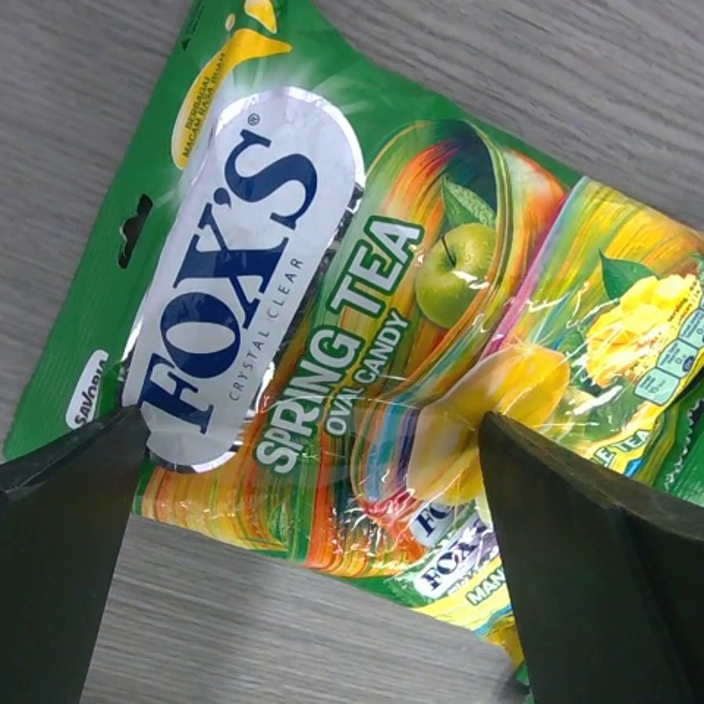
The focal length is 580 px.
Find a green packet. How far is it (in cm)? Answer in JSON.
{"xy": [335, 270], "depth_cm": 12.7}
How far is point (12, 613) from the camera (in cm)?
8.6
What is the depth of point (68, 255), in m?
0.15
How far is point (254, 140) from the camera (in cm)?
12.3
